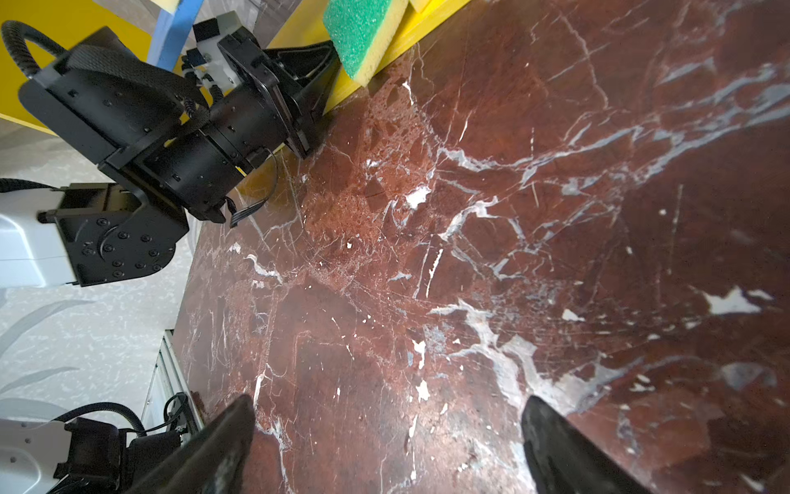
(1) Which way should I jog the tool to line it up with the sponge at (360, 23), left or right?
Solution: left
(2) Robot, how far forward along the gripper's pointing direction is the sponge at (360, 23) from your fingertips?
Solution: about 22.8 centimeters
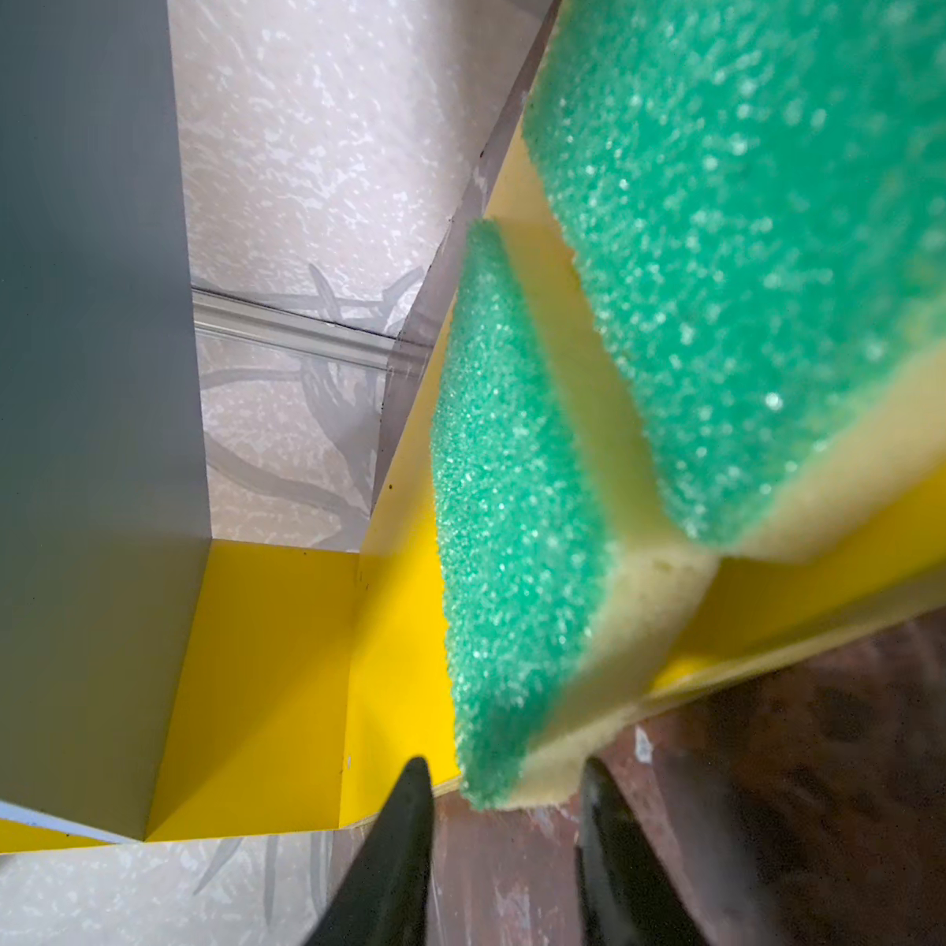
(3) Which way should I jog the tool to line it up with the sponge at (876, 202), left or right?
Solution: right
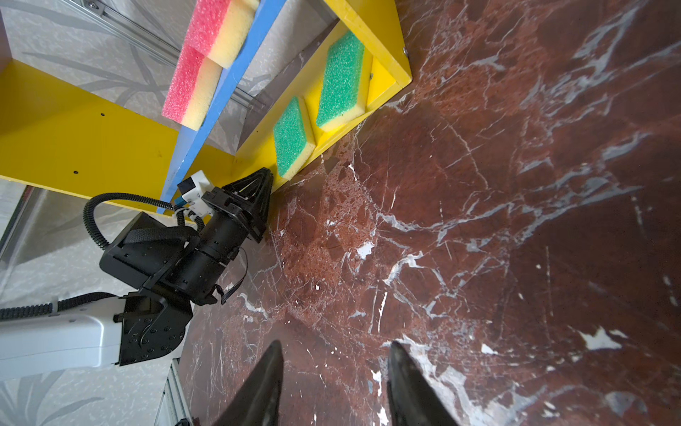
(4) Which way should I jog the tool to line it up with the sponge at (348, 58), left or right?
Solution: right
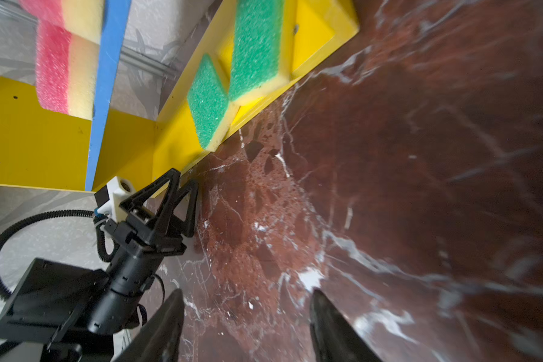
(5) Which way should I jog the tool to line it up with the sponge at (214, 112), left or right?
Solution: left
